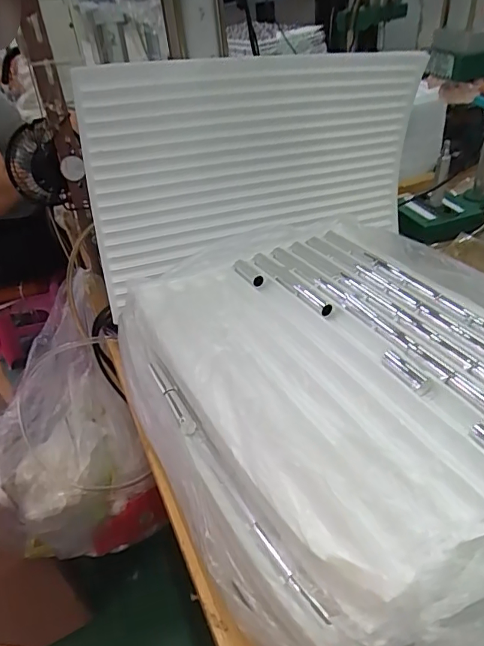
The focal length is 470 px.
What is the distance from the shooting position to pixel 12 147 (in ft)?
2.42

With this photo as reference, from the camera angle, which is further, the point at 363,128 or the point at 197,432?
the point at 363,128

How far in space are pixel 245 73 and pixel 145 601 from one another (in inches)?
42.09

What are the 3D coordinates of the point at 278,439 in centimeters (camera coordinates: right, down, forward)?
(2.7, 8.7, 35.3)

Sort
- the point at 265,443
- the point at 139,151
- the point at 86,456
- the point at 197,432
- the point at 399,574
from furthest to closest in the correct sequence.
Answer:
the point at 86,456
the point at 139,151
the point at 197,432
the point at 265,443
the point at 399,574

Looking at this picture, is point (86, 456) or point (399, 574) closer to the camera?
point (399, 574)

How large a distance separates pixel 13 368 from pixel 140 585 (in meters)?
1.00

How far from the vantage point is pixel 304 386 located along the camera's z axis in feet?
1.43

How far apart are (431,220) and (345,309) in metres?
0.42

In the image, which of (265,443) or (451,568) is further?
(265,443)

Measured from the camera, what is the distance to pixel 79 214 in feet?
2.55

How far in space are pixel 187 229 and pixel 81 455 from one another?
43.8 centimetres

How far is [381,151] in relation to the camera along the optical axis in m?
0.73

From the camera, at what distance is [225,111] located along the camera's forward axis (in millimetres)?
605

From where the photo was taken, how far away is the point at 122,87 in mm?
524

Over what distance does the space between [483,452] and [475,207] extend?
65.6 cm

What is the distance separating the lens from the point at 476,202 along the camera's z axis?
0.89 meters

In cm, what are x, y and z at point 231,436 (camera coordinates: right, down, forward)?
(-0.8, 9.1, 37.9)

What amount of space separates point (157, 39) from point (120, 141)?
2.264 ft

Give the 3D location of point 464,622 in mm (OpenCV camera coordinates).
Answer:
(138, 185, 294)

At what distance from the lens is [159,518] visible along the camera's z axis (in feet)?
3.10

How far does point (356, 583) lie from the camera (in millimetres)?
289

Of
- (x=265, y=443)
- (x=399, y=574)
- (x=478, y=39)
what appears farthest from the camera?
(x=478, y=39)
